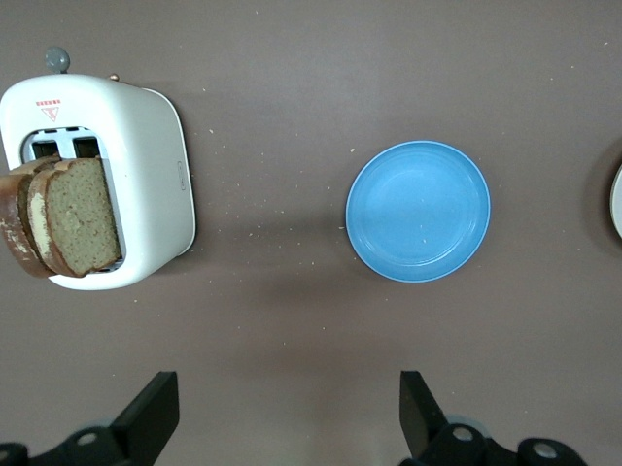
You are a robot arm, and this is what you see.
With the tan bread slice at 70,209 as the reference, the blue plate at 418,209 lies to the right in the picture.
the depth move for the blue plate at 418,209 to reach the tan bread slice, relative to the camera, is closer
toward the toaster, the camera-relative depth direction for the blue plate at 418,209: closer
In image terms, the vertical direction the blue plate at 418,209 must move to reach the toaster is up.
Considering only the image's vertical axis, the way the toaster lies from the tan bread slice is up.
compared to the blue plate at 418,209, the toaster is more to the left in this shot.
